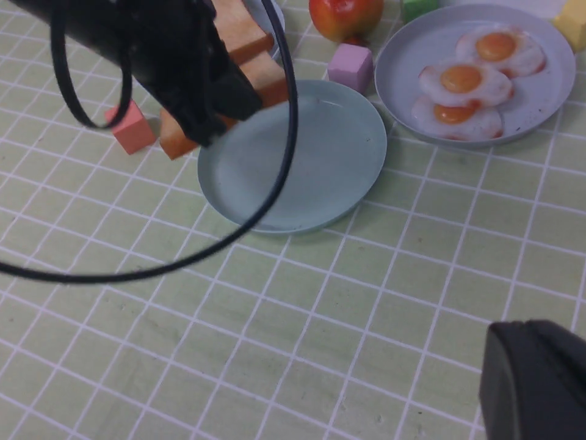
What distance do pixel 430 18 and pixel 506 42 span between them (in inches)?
3.32

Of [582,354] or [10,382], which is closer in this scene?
[582,354]

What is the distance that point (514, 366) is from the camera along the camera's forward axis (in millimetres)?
92

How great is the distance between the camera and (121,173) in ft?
1.936

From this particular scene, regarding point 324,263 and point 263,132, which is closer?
point 324,263

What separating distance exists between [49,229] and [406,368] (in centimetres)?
38.0

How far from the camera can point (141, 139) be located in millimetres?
594

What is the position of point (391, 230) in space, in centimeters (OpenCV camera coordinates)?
(8.7, 0.9, 48.7)

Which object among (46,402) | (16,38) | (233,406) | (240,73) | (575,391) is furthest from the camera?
(16,38)

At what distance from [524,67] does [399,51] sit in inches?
4.94

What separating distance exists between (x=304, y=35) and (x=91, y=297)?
37.5cm

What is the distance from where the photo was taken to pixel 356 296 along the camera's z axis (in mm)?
461

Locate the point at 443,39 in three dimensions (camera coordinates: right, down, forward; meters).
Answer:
(0.160, -0.192, 0.592)

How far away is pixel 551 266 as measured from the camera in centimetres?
44.0

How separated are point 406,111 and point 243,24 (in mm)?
215

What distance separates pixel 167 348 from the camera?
1.545 feet

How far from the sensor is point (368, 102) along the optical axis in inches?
21.43

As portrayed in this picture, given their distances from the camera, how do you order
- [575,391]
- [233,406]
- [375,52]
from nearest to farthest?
1. [575,391]
2. [233,406]
3. [375,52]

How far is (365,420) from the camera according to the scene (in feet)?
1.335

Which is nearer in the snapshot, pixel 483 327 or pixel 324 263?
pixel 483 327

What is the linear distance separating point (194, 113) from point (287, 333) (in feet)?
0.651

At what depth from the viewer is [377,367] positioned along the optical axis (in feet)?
1.397

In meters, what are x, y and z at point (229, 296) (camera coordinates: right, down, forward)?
(-0.056, 0.067, 0.485)
